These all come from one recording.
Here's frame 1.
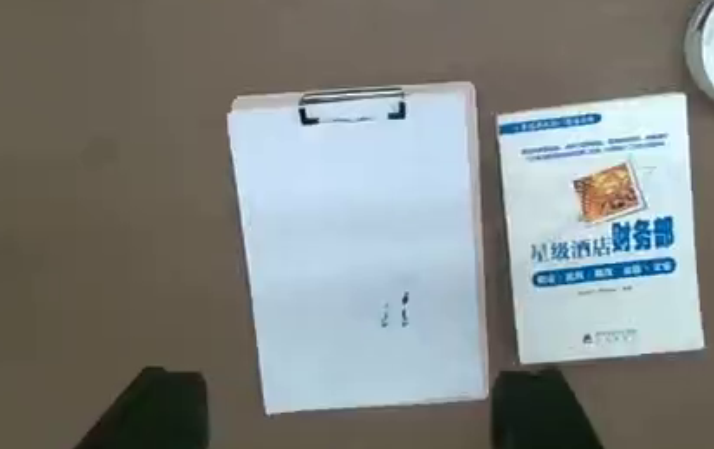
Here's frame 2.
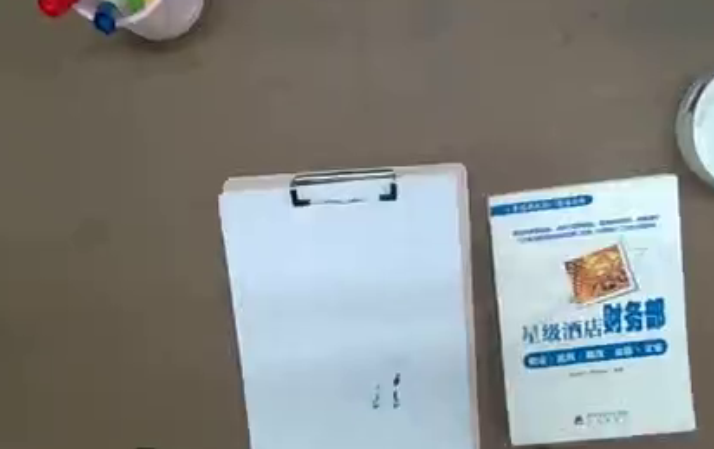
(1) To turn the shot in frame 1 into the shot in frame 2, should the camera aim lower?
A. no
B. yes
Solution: A
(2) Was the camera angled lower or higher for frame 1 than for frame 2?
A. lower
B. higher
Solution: A
